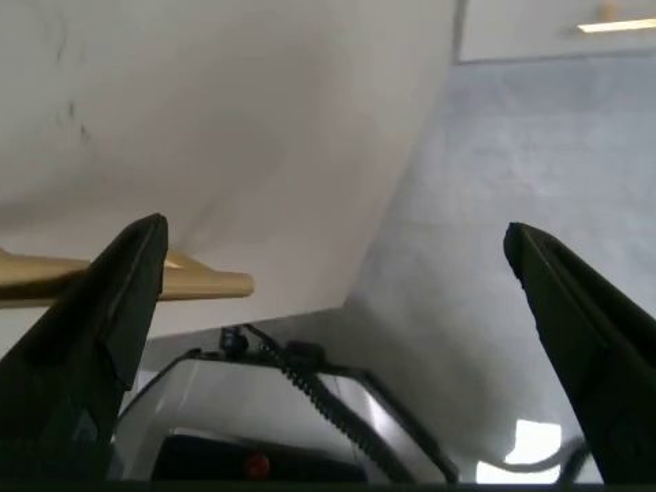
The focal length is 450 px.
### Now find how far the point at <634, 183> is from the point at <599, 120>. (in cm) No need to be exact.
11 cm

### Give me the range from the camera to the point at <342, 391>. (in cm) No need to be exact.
50 cm

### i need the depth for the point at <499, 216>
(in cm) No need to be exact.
71 cm

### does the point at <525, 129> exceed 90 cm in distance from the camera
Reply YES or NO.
NO

